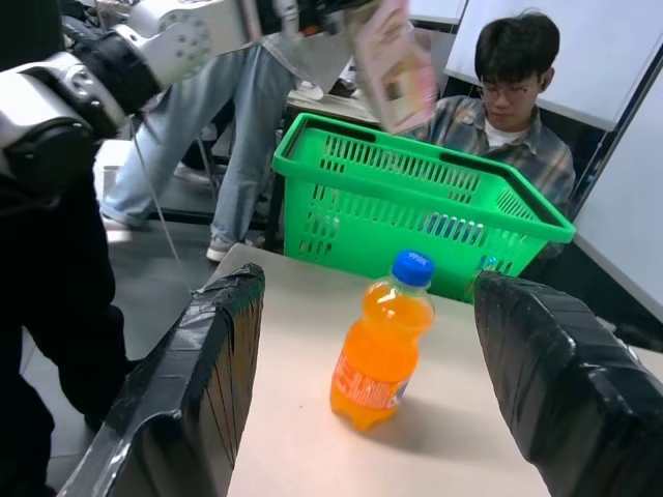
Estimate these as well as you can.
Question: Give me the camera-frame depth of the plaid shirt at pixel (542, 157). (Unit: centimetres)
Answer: 107.4 centimetres

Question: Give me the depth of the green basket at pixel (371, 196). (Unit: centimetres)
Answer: 51.8 centimetres

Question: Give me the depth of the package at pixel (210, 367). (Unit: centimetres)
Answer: 6.3 centimetres

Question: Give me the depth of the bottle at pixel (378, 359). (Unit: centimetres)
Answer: 30.0 centimetres

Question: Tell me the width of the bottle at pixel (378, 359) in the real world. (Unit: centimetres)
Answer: 5.4 centimetres

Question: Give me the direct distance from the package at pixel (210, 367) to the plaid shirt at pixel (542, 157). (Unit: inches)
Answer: 47.2 inches

